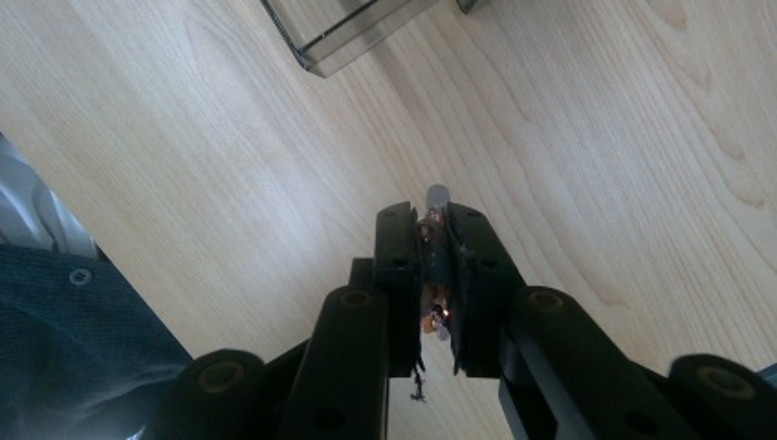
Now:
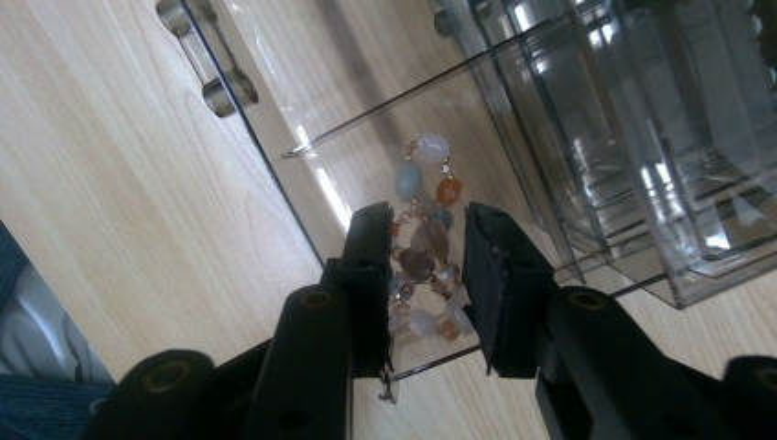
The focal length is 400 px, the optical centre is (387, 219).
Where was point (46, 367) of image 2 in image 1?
[19, 235]
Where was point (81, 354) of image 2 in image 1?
[55, 230]
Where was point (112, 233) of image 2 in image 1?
[61, 70]
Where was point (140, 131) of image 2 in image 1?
out of view
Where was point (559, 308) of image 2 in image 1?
on the gripper
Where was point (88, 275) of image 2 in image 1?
[44, 118]
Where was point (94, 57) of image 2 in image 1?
out of view
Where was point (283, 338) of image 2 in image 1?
on the gripper
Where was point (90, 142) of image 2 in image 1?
out of view
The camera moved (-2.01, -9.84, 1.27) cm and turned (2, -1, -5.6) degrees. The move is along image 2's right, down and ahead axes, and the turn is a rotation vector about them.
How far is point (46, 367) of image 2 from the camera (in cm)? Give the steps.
Same point in image 1: (19, 235)
Lens distortion: small
Without the rotation = (19, 235) rotated by (-2, 1, 5.6) degrees = (31, 213)
Disparity in y = 213 - 367 = -154 px
Pixels from centre = 213 - 219 = -6 px
Depth = (focal length * move down - pixels from centre * move ahead) / disparity = (400 * (-9.84) - (-6) * 1.27) / (-154) = (-3936 - (-7.62)) / (-154) = -3928.38 / (-154) = 25.5 cm
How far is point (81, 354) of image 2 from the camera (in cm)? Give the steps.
Same point in image 1: (55, 230)
Lens distortion: small
Without the rotation = (55, 230) rotated by (-2, 1, 5.6) degrees = (66, 212)
Disparity in y = 212 - 354 = -142 px
Pixels from centre = 212 - 219 = -7 px
Depth = (focal length * move down - pixels from centre * move ahead) / disparity = (400 * (-9.84) - (-7) * 1.27) / (-142) = (-3936 - (-8.89)) / (-142) = -3927.11 / (-142) = 27.7 cm
